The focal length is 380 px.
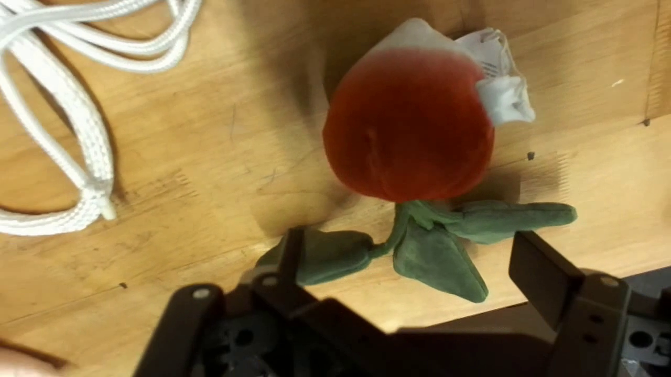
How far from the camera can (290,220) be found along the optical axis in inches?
10.26

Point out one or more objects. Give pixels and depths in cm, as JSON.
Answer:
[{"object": "red plush", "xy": [408, 126], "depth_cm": 14.4}]

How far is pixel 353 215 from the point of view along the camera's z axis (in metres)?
0.262

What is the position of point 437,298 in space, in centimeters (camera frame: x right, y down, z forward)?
(8.5, 9.1, 32.4)

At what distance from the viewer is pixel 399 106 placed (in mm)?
145

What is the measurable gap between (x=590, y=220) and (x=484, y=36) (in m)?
0.177

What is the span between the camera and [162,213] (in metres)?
0.252

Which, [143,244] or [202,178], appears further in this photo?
[143,244]

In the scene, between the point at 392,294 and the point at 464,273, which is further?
the point at 392,294

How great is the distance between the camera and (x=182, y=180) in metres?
0.236

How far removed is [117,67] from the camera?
0.186m

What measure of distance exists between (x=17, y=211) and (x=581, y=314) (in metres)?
0.301

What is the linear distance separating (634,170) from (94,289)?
39.2 centimetres

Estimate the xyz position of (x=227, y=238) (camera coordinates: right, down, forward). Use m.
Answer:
(-0.076, 0.033, 0.268)

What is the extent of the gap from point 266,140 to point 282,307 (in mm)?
136

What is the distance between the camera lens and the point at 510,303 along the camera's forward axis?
33.7 centimetres

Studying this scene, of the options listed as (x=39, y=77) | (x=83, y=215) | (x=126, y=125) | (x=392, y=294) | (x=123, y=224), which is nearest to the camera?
(x=39, y=77)

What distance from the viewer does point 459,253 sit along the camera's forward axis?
0.221m
